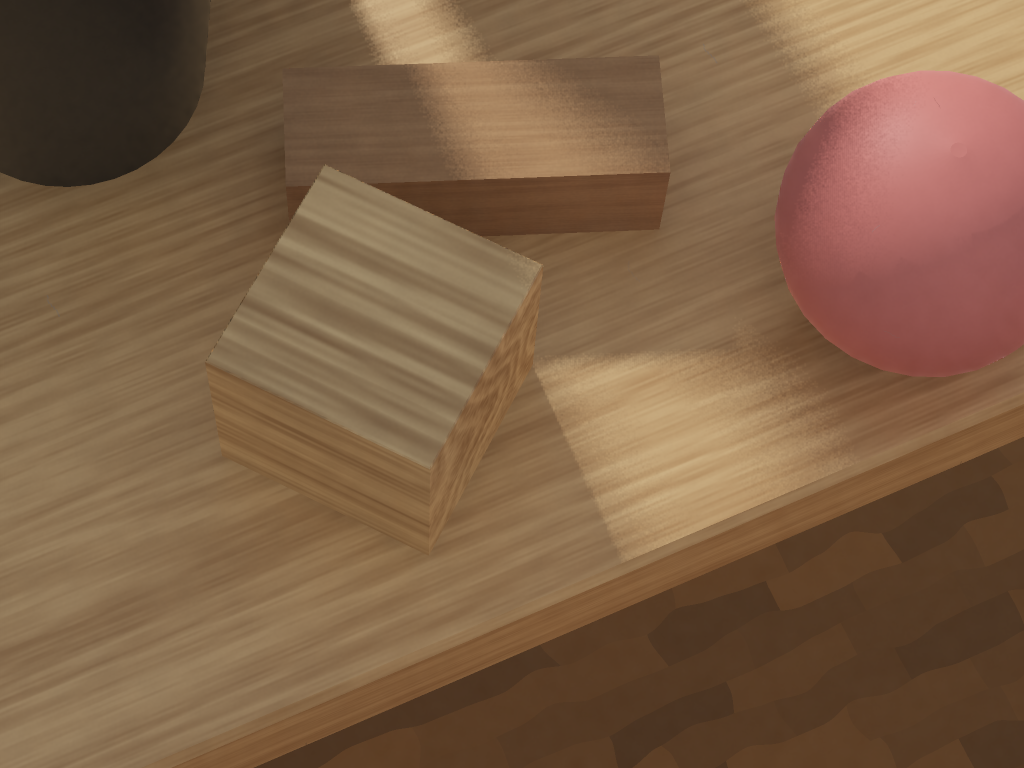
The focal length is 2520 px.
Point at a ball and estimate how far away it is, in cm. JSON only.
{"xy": [910, 223], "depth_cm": 51.9}
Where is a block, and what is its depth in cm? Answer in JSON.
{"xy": [490, 140], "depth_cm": 56.2}
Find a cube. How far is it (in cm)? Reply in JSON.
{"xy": [375, 358], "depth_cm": 51.4}
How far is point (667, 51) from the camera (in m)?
0.605
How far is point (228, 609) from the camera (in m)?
0.545
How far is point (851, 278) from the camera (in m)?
0.528
